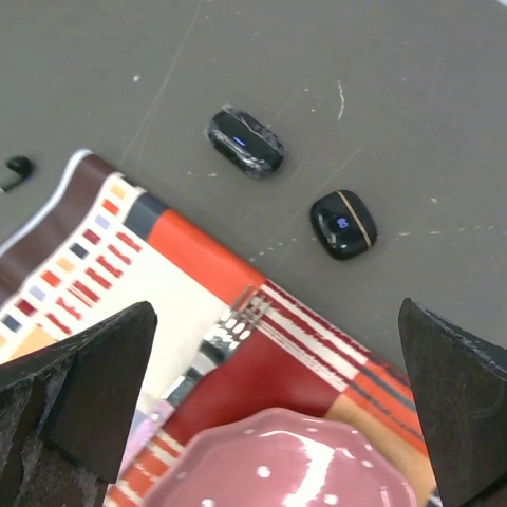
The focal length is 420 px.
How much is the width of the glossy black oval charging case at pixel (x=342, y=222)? Roughly 4.4 cm
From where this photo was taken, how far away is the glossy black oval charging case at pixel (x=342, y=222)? Roughly 31.6 cm
